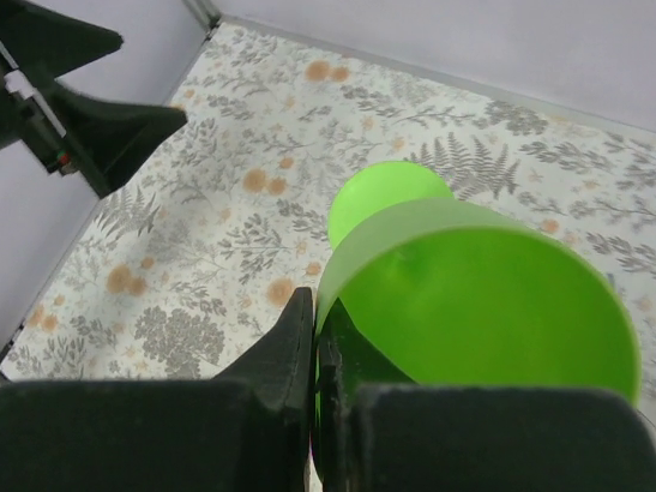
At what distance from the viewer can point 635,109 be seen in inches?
21.87

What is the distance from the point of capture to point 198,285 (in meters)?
0.683

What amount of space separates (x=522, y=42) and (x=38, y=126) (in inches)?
20.14

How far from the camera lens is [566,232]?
554mm

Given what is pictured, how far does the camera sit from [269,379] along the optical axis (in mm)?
78

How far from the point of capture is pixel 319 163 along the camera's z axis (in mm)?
685

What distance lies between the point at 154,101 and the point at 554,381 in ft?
2.845

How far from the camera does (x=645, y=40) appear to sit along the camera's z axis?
0.460 meters

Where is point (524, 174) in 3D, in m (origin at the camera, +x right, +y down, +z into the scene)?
(0.246, -0.089, 0.589)

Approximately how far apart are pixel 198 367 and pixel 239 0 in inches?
23.69

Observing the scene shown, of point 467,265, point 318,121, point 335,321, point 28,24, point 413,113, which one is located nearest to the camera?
point 335,321

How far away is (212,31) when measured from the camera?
2.778 feet

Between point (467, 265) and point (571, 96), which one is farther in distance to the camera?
point (571, 96)

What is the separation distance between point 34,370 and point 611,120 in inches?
35.31

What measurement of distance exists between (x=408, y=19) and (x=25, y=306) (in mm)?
769

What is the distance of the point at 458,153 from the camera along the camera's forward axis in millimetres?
624

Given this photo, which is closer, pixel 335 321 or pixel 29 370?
pixel 335 321

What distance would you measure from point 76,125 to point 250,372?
9.64 inches

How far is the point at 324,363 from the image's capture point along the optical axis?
0.287 ft

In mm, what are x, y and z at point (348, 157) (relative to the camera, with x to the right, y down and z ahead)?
(29, -126, 673)

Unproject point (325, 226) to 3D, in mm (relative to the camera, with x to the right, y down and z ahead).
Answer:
(-4, -27, 651)

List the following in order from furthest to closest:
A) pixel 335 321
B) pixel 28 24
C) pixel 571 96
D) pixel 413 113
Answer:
pixel 413 113 > pixel 571 96 > pixel 28 24 > pixel 335 321

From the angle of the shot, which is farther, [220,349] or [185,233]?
[185,233]
